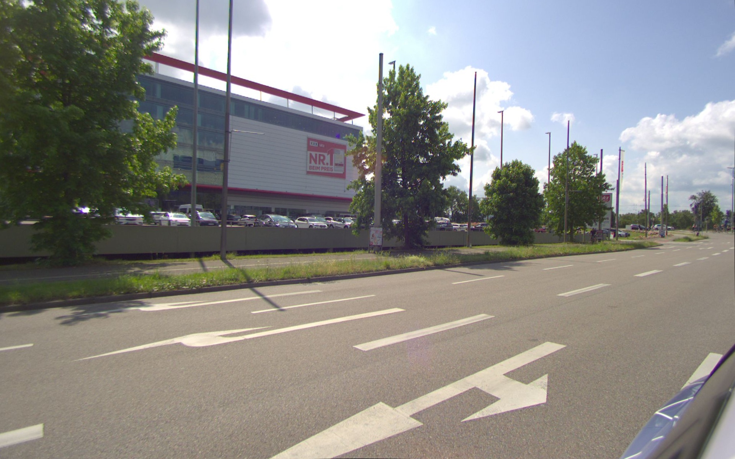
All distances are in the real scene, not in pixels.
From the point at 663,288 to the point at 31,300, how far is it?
14022 mm

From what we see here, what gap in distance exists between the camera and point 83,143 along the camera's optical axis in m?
10.6

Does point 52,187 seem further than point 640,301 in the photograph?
Yes

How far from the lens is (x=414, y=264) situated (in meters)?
14.0

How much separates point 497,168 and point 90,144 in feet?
93.1

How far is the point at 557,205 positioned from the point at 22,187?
40.6 m

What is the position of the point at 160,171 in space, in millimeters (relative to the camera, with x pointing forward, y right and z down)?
(14324, -7598, -1963)

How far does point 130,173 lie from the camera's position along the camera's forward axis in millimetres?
13648

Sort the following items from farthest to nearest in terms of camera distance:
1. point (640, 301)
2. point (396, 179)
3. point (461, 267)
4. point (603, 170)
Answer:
point (603, 170) > point (396, 179) > point (461, 267) > point (640, 301)

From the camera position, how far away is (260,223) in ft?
72.5

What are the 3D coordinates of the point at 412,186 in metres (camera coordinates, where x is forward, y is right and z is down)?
(21.43, 2.82, -2.11)

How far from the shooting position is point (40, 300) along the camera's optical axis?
23.3 ft

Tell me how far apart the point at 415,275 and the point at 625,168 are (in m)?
47.4

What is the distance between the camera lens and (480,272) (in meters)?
13.1

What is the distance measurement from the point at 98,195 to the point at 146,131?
8.99ft

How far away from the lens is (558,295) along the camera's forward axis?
27.8 feet

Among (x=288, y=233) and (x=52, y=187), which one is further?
(x=288, y=233)

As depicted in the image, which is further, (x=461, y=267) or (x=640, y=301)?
(x=461, y=267)

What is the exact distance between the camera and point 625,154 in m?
47.4

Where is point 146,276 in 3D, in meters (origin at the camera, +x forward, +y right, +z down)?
(9.04, -5.13, 1.18)

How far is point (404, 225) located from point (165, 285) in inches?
638

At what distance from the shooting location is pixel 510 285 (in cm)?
1013

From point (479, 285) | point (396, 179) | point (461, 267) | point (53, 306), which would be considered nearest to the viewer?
point (53, 306)
